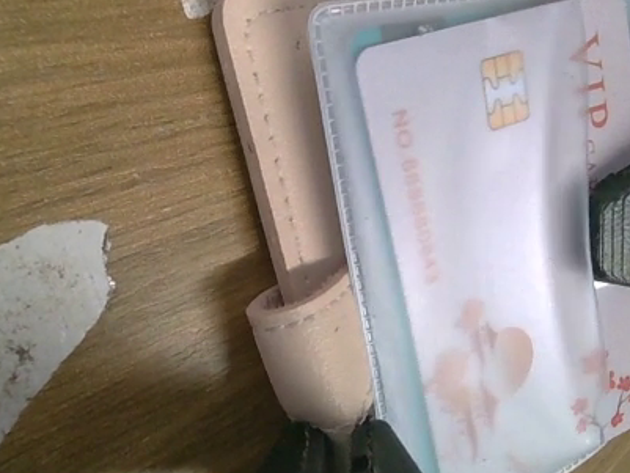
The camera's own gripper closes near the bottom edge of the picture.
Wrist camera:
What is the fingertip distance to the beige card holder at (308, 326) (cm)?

approx. 2.5 centimetres

